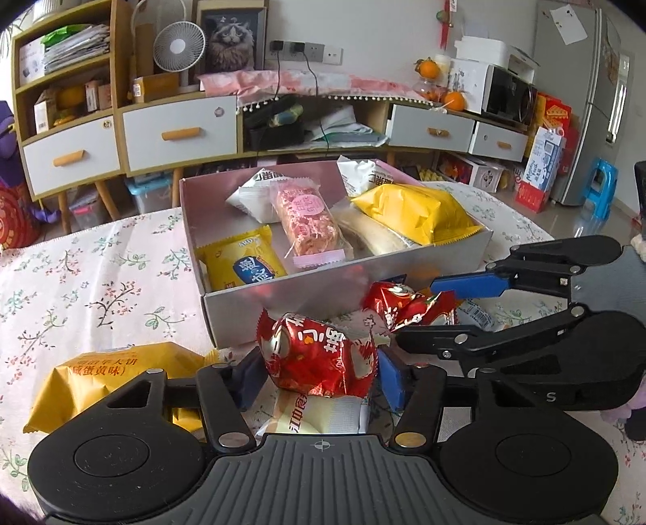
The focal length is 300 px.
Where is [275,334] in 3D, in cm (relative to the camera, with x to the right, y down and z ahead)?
(-2.2, 2.6, 13.7)

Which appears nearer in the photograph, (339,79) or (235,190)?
(235,190)

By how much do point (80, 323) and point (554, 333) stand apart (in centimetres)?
31.0

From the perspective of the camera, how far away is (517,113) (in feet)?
3.827

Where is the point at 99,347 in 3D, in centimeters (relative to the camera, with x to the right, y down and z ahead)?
(-16.2, 4.9, 17.0)

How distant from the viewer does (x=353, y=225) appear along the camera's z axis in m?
0.274

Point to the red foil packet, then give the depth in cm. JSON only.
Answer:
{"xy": [319, 355], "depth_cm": 13.4}

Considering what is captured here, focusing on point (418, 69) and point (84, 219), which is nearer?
point (84, 219)

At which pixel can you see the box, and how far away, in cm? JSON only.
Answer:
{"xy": [282, 290], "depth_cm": 17.1}

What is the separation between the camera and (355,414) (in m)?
0.130

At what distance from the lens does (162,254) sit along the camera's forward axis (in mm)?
259

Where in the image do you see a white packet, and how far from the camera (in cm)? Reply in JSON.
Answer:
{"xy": [319, 415], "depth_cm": 12.8}

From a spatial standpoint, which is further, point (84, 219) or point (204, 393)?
point (84, 219)

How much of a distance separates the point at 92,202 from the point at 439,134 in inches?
53.76

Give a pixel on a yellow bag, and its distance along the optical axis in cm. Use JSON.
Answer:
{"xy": [101, 379], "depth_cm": 10.5}

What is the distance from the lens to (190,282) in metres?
0.232

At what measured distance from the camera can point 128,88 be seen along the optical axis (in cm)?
66.9

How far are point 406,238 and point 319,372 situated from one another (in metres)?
0.159

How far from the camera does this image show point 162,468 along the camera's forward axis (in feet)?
0.149

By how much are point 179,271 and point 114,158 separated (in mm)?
805

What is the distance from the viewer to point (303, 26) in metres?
0.889
